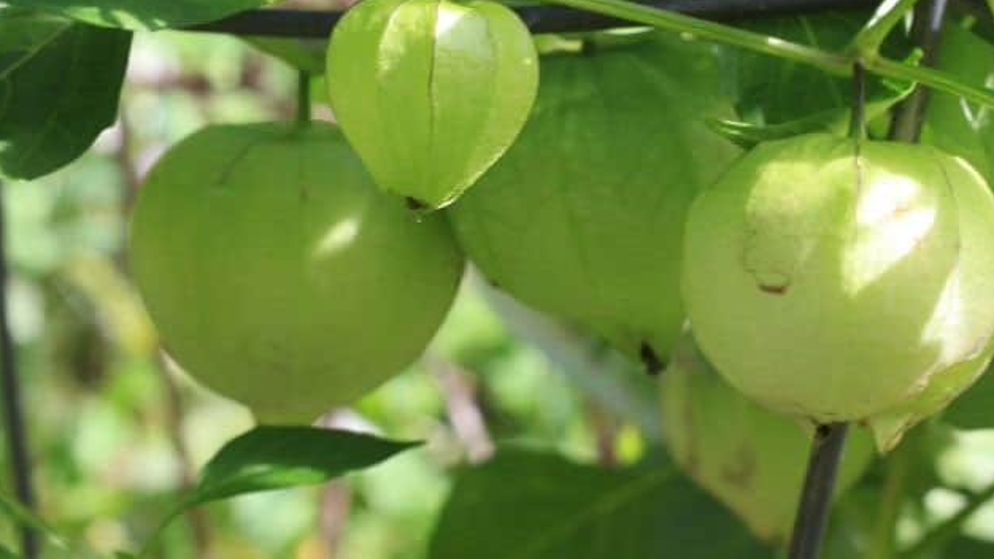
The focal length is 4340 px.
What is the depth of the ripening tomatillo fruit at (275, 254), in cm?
71.6
